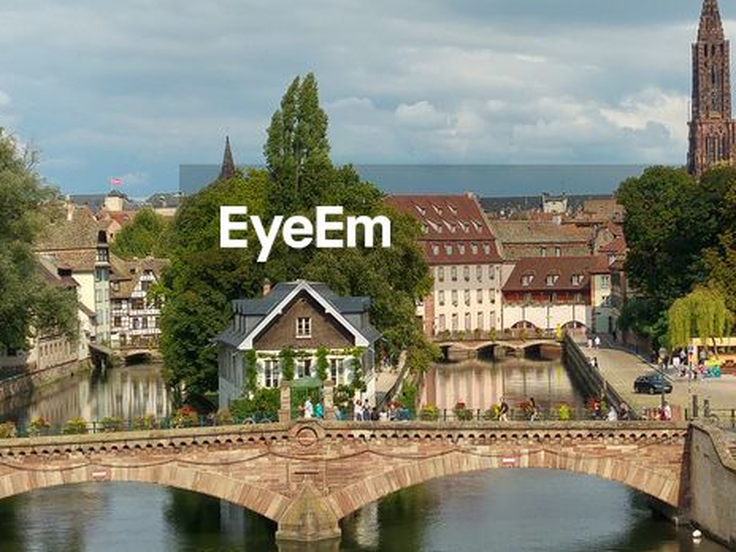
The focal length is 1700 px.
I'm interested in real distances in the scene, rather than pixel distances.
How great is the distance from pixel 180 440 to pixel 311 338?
1803cm

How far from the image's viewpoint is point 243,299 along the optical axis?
7252cm

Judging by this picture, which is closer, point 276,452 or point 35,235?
point 276,452

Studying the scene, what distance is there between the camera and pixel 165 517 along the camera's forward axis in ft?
187

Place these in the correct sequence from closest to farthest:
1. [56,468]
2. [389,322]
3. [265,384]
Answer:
[56,468] < [265,384] < [389,322]

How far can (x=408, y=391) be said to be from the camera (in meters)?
75.3

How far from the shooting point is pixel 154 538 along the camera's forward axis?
5339 cm

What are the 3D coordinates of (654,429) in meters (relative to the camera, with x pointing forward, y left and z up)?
(49.63, -8.43, -4.51)

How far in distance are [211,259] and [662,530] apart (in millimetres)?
27910

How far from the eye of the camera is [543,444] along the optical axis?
162ft

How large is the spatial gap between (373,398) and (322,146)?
487 inches

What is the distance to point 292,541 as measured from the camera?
165ft

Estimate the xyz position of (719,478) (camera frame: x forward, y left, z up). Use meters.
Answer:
(47.49, -9.91, -5.71)

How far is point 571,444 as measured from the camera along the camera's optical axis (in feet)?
162

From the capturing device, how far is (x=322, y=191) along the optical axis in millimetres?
76989

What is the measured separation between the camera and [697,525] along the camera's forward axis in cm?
5006

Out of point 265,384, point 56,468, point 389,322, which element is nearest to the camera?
point 56,468

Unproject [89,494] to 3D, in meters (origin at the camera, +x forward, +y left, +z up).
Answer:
(62.59, 10.03, -7.88)

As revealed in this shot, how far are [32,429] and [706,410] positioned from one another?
69.8 feet

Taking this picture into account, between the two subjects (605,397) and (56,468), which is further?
(605,397)

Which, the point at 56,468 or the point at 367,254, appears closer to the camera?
the point at 56,468

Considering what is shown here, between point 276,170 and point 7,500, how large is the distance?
21.4 metres

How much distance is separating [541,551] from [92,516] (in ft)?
53.4
